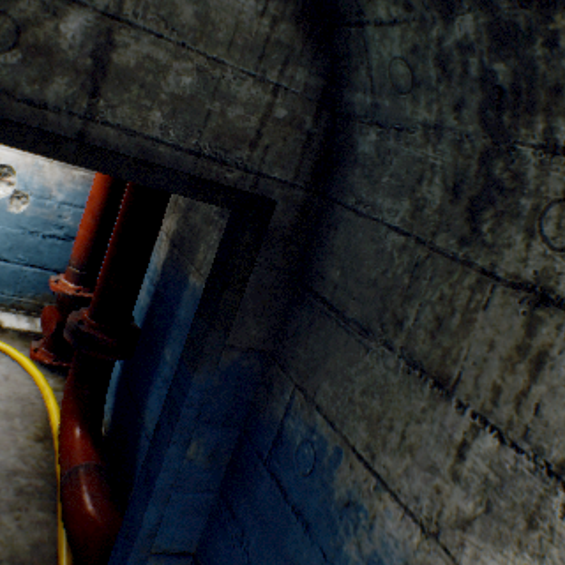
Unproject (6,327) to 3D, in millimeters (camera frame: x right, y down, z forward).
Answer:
(-2555, 402, 5037)

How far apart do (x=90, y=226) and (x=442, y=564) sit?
3.72 meters

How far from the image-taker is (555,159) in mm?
1308

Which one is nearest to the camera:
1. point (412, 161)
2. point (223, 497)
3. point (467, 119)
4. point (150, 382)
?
point (467, 119)

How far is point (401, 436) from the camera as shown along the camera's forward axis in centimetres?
168

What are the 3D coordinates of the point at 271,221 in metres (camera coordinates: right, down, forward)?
(-0.05, -0.24, 2.11)

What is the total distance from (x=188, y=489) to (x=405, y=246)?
1.38 m

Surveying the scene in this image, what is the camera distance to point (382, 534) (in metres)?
1.68

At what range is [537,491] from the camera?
1.34 m

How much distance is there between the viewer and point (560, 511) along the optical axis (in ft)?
4.24

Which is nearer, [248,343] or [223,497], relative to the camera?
[248,343]

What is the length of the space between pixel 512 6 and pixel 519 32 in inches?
2.3

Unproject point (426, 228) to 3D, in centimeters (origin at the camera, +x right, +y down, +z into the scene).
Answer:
(41, -17, 170)

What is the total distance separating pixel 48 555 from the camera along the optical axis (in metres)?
3.03

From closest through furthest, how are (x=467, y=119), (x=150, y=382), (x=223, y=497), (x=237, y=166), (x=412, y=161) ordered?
(x=467, y=119)
(x=412, y=161)
(x=237, y=166)
(x=223, y=497)
(x=150, y=382)

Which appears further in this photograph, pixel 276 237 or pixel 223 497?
pixel 223 497

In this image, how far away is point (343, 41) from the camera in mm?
1863

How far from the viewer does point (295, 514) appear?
201cm

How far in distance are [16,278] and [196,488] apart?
344cm

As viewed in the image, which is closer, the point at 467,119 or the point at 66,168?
the point at 467,119

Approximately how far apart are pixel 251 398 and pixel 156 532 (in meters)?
0.66

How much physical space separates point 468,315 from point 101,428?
275 centimetres

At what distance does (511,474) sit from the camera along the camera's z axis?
4.57 ft
